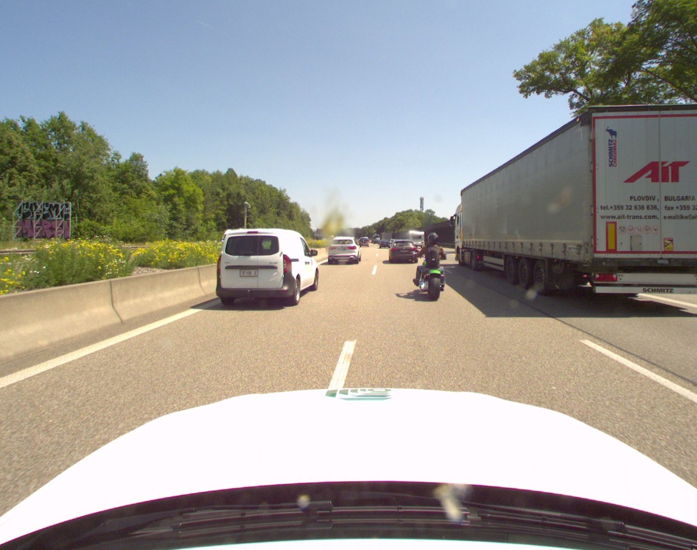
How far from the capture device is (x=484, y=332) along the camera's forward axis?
6.67 metres

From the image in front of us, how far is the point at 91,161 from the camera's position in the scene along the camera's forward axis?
164 ft

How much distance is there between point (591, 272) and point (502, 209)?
5237 millimetres

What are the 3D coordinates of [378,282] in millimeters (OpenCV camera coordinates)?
(1058, 230, 14137)

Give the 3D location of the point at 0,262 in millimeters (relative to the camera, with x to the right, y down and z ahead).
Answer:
(-5769, -227, 6820)

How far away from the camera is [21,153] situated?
43.5 metres

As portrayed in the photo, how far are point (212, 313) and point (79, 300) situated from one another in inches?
98.4

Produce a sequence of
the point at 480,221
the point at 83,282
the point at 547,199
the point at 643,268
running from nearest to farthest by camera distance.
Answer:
1. the point at 83,282
2. the point at 643,268
3. the point at 547,199
4. the point at 480,221

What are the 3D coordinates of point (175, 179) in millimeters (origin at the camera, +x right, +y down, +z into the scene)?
(-30336, -16834, 70586)

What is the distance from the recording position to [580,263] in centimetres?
837

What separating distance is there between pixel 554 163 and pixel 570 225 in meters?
1.68

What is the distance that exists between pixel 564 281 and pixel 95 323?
9830 mm

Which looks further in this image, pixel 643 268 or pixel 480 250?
pixel 480 250

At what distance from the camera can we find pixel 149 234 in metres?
51.6

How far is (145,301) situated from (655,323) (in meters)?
9.61

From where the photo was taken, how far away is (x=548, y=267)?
10.1 m

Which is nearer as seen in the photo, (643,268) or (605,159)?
(605,159)

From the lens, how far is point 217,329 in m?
7.16

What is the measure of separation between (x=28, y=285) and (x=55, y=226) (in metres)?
31.2

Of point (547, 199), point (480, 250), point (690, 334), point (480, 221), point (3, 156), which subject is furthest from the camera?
point (3, 156)

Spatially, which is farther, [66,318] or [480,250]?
[480,250]

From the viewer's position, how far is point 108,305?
24.5 feet

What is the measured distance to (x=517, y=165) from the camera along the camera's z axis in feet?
39.9
